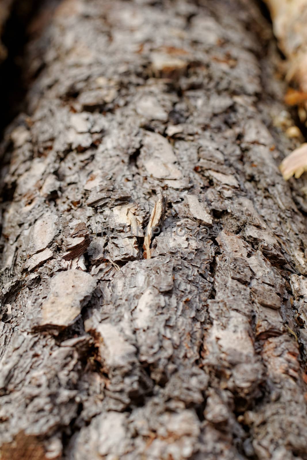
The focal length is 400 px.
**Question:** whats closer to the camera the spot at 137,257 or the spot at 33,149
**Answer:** The spot at 137,257

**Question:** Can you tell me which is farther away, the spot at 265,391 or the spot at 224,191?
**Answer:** The spot at 224,191

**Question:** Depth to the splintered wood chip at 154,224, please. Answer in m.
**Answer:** 0.235 metres

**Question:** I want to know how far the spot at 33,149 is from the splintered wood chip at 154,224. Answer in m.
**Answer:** 0.138 metres

